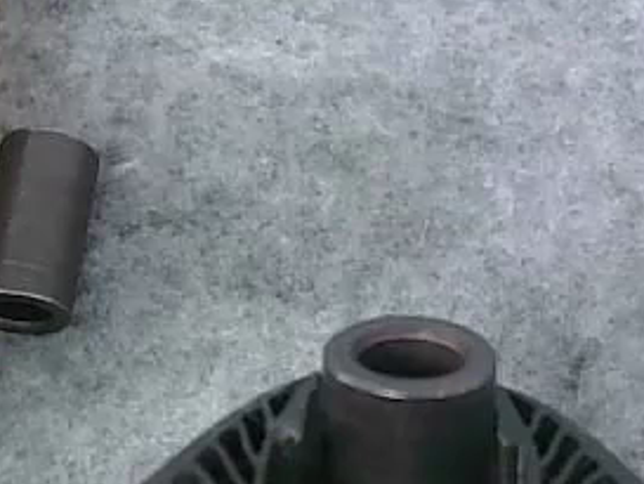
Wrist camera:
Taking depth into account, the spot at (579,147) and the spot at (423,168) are 3.6 cm apart.
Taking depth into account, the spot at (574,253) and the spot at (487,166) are 2.9 cm apart.
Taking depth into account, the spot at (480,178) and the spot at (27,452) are 10.9 cm apart.
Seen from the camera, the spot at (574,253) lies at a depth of 22.5 cm.
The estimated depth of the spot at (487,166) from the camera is 23.8 cm.
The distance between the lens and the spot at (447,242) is 23.0 cm.
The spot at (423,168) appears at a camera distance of 24.0 cm.
